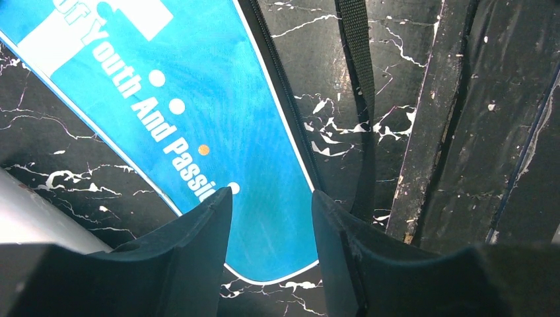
Euclidean distance the spot at pixel (61, 57) to the spot at pixel (298, 119) (mm) = 177
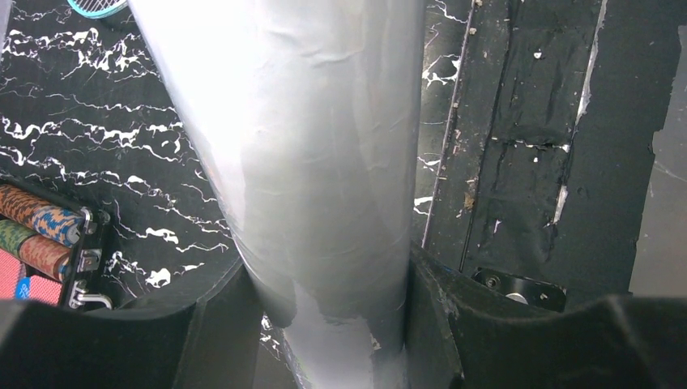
Euclidean distance the spot at pixel (216, 268) to the spot at pixel (671, 36) (mm) = 359
